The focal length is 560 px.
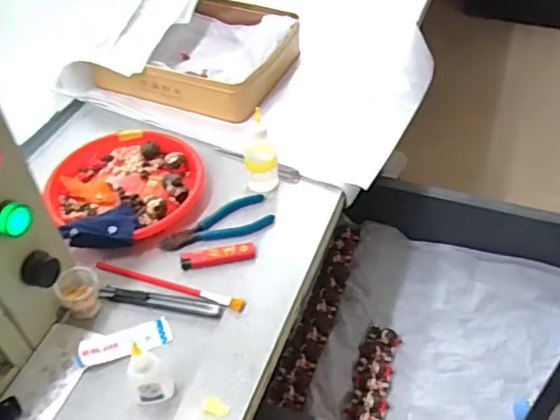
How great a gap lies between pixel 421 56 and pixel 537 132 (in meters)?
1.18

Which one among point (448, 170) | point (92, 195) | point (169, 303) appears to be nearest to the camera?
point (169, 303)

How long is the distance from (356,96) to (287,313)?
376 mm

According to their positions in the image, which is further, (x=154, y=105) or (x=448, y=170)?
(x=448, y=170)

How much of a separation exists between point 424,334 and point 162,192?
1.352 ft

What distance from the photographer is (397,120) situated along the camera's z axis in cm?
75.7

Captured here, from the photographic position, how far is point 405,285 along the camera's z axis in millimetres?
823

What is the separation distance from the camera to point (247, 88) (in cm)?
72.2

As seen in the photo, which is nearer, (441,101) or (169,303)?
(169,303)

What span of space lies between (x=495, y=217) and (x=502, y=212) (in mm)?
13

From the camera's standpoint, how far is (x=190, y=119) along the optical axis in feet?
2.42

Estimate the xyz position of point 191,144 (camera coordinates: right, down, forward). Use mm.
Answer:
(-112, -83, 700)

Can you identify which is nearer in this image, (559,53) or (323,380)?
(323,380)

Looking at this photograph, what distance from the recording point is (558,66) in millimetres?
2166

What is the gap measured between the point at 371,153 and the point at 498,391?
0.35m

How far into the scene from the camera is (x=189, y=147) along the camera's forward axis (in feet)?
2.20

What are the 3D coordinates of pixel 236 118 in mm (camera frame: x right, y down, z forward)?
(-57, -119, 726)

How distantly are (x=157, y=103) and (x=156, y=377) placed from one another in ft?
1.36

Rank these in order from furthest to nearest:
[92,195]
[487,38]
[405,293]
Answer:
[487,38] → [405,293] → [92,195]

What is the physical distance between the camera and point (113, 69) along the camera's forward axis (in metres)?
0.73

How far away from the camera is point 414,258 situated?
33.75 inches

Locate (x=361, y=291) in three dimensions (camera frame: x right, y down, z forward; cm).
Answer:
(11.8, 11.8, 80.3)

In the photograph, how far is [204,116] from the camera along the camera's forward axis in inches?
29.09
